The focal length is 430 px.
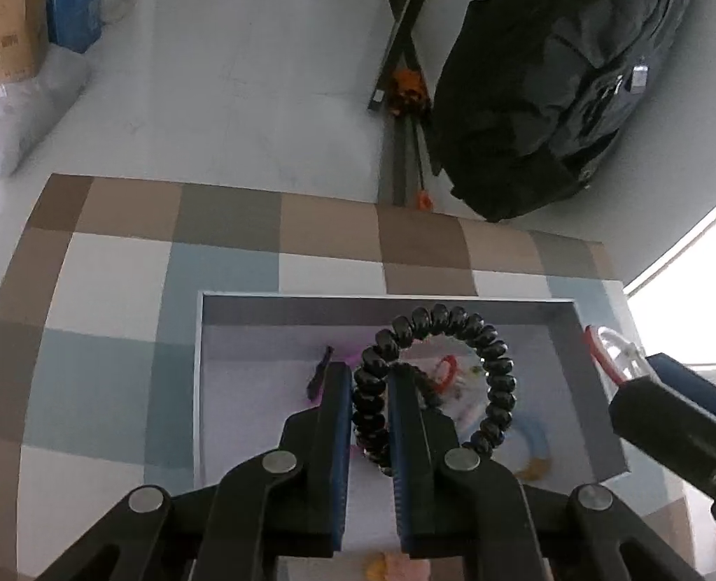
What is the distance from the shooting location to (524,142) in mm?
431

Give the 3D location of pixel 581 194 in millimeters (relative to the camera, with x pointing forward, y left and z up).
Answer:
(499, -291, 123)

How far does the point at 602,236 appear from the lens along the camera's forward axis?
461mm

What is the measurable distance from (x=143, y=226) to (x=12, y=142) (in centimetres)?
73.7

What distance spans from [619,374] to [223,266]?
197 mm

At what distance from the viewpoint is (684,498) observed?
21.9 centimetres

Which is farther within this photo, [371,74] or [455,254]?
[371,74]

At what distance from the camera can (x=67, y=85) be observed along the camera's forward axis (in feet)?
2.431

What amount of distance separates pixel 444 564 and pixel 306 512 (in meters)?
0.147

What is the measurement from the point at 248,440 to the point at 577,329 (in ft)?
0.546

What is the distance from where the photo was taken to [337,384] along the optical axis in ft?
0.350

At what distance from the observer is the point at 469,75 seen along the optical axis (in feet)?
1.562

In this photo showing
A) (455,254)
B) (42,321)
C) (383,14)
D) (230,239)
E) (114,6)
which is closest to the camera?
(42,321)

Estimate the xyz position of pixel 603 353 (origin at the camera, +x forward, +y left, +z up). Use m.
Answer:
(0.121, -0.078, -0.021)

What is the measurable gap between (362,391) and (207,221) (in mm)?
172

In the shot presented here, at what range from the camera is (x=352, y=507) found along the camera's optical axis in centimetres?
17.8

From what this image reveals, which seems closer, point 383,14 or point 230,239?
point 230,239

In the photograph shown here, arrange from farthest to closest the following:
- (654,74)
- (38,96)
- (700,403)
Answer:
(38,96), (654,74), (700,403)

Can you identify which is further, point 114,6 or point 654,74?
point 114,6

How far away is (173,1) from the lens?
46.33 inches

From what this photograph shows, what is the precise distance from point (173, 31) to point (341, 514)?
1.412 m

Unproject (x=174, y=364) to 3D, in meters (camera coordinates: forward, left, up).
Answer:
(0.193, 0.088, -0.036)

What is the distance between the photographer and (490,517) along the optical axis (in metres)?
0.064
